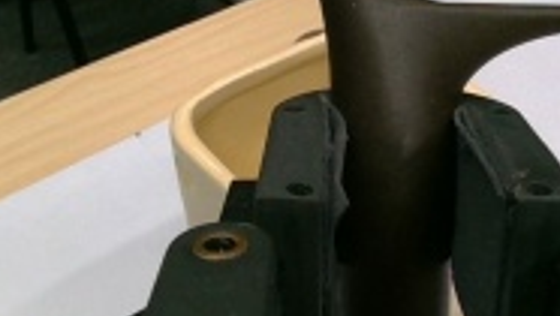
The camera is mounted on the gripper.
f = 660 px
- The cup at (227, 127) closer than 10 cm to the lens?
= Nope.
- Distance of the spot at pixel (435, 209) from the lens? (in cm) Number only.
= 9.8
- Find the distance between the comb at (392, 88) and the camera. (in cm) Number only.
= 9.6
